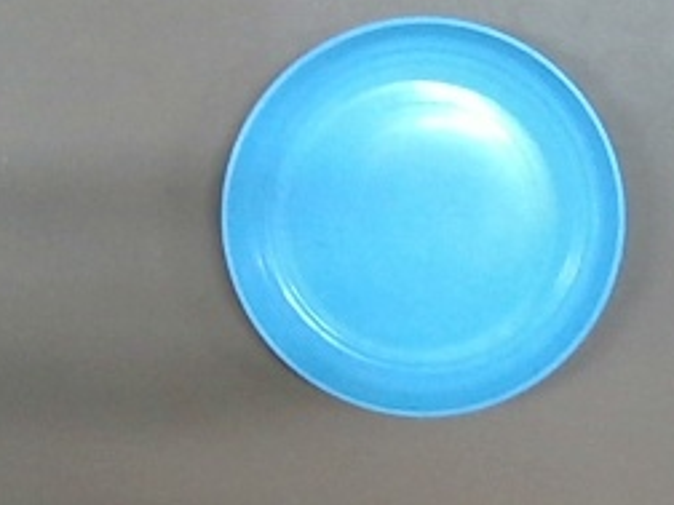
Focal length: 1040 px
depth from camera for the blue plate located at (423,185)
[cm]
52.3 cm

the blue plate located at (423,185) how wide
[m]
0.199 m

